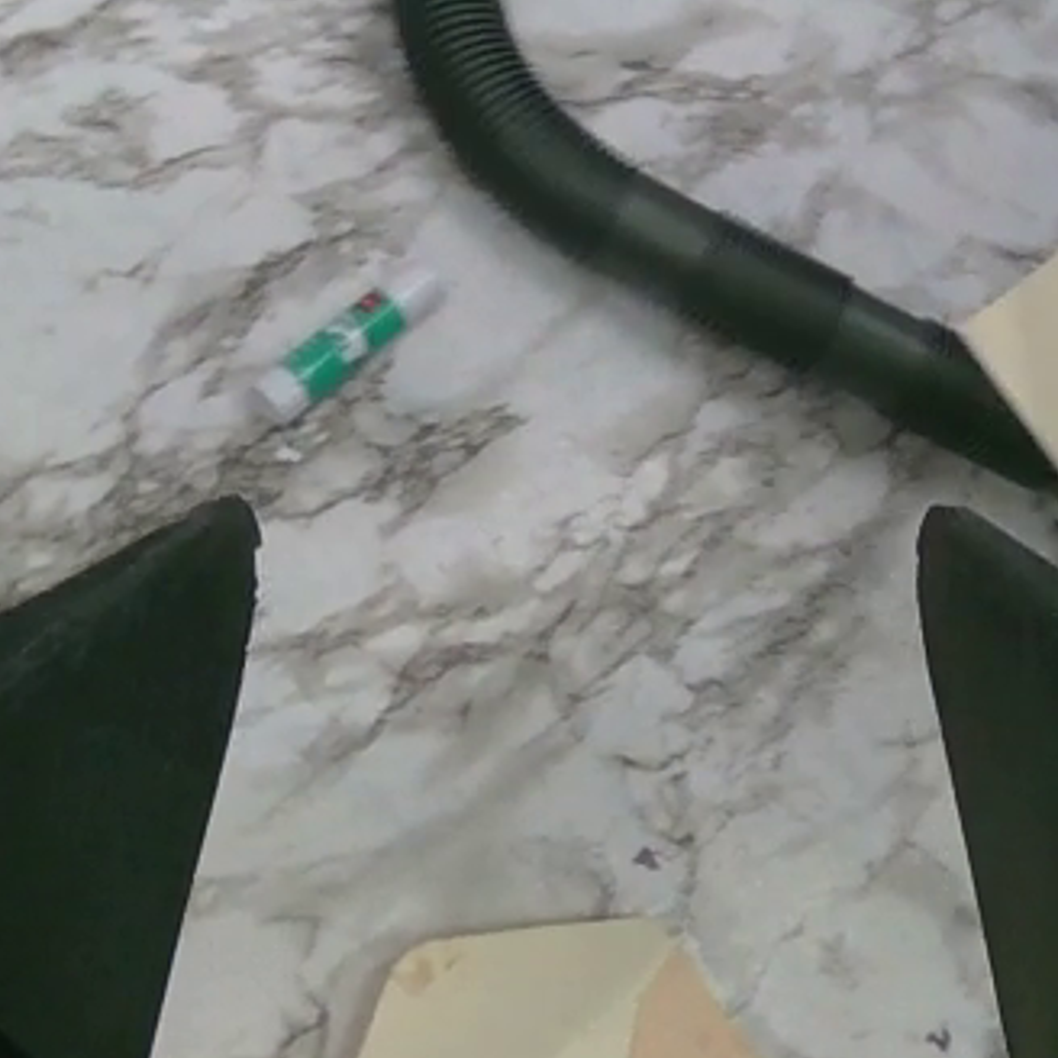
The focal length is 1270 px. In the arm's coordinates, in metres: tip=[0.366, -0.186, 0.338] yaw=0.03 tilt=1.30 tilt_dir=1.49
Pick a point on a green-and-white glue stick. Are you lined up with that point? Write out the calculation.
Green-and-white glue stick: at (385, 311)
Where the gripper would land if lowered vertically: (279, 777)
Gap right in the image: about 0.018 m
Gap up in the image: about 0.166 m
Image right, in the arm's axes = (cos(yaw), sin(yaw)) = (cos(0.03), sin(0.03)) = (1.000, 0.030)
Image up, in the arm's axes = (-sin(yaw), cos(yaw)) = (-0.030, 1.000)
Move = gap right * image right + gap up * image up = 0.018 * (1.000, 0.030) + 0.166 * (-0.030, 1.000) = (0.013, 0.167) m
Target = tip + move = (0.366, -0.186) + (0.013, 0.167) = (0.379, -0.019) m
Distance to move = sqrt(0.013^2 + 0.167^2) = 0.168 m
Lined up (within 0.02 m)? 0.168 >= 0.02, so no
